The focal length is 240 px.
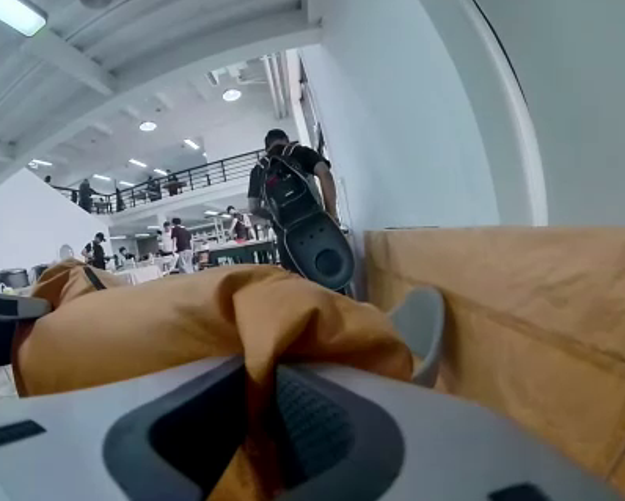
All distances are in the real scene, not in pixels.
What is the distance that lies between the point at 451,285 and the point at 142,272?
3.300 metres

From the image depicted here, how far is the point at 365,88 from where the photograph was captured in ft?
4.035

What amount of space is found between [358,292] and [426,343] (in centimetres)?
119.4

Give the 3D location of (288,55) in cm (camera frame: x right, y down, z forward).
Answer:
(-30.7, -399.7, 400.5)

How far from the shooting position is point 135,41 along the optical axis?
114.6 centimetres

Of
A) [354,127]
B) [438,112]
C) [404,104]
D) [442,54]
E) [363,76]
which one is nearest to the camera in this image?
[442,54]

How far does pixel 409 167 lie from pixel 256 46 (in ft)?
5.237

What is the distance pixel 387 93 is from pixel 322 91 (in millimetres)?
1495

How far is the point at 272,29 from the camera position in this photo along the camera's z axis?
1453mm

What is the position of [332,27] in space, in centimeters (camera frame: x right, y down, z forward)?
(22.9, -156.7, 131.8)

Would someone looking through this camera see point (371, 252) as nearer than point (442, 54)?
No

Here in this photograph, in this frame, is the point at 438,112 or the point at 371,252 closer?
the point at 438,112

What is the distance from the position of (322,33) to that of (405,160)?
1.477 m

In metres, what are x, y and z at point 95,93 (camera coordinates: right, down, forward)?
(-1.956, -1.502, 1.339)

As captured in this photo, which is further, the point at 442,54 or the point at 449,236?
the point at 449,236

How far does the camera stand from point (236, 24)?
4.622 feet

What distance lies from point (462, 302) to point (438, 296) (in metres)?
0.089

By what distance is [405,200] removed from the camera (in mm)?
1145

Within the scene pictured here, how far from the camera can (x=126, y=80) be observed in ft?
4.511

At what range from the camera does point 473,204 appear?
2.257ft

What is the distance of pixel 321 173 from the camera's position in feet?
4.557

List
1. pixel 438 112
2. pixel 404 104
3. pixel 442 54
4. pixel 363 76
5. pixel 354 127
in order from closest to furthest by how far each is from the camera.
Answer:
pixel 442 54, pixel 438 112, pixel 404 104, pixel 363 76, pixel 354 127

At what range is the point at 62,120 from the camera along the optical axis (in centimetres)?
133.2
